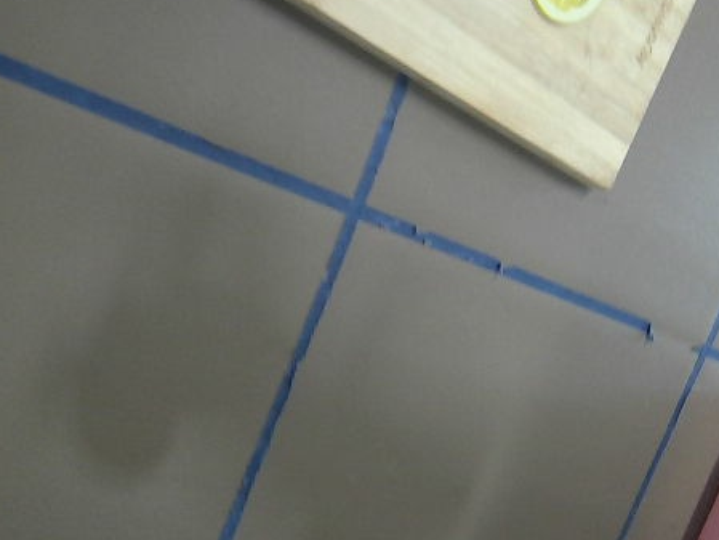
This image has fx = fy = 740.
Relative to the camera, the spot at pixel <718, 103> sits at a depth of 23.4 inches.
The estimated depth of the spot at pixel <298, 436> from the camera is 19.1 inches.
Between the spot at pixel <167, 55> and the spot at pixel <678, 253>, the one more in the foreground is the spot at pixel <167, 55>.
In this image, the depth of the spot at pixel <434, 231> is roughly 19.5 inches.
